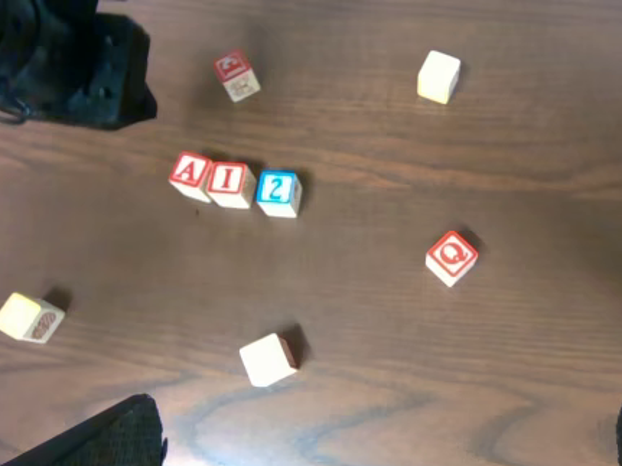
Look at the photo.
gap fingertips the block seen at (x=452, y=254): 11.3 inches
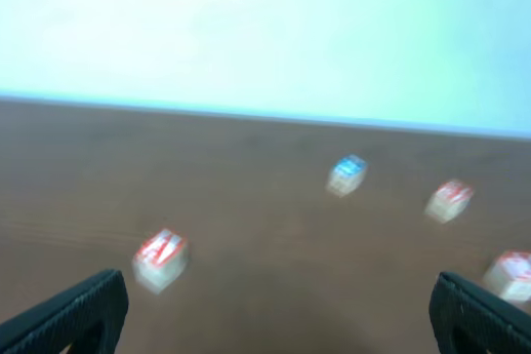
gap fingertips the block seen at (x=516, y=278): 12.5 inches
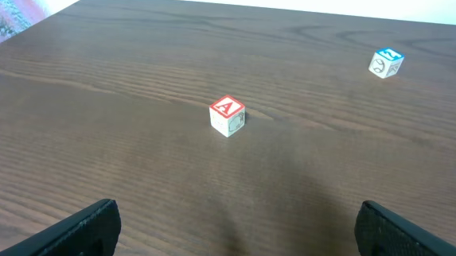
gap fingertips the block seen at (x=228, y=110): 7.8 inches
